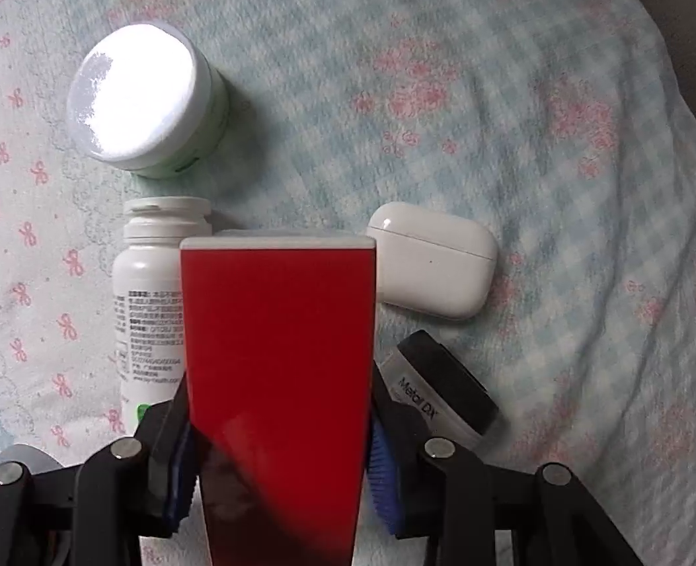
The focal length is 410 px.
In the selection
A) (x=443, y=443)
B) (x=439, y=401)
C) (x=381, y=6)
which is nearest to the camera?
(x=443, y=443)

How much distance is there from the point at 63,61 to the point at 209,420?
0.767ft

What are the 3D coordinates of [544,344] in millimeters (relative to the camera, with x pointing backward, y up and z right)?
(-182, -30, 99)

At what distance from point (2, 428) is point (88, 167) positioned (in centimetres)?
19.7

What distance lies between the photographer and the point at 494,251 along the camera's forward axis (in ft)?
0.548

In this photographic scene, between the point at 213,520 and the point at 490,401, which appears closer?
the point at 213,520

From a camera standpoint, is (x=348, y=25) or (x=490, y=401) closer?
(x=490, y=401)

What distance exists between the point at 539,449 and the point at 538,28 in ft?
0.721

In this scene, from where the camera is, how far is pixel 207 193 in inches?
7.15

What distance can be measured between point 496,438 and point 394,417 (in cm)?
12.2

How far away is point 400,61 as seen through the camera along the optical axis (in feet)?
0.570

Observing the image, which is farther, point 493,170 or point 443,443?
point 493,170

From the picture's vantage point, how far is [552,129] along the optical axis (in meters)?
0.176

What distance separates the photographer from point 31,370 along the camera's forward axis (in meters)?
0.188

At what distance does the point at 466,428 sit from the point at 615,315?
11.1cm

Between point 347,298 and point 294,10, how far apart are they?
6.66 inches

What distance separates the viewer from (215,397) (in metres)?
0.083

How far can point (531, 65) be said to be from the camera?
0.561 feet

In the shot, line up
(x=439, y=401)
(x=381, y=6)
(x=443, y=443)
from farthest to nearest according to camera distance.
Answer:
1. (x=381, y=6)
2. (x=439, y=401)
3. (x=443, y=443)

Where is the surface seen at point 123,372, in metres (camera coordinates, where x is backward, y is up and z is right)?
(-0.149, -0.039, -0.093)

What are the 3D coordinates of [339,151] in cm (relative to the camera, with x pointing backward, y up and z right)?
(-18.0, 6.0, -0.3)

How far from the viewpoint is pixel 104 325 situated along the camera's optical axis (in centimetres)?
18.7

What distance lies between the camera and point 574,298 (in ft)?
0.587
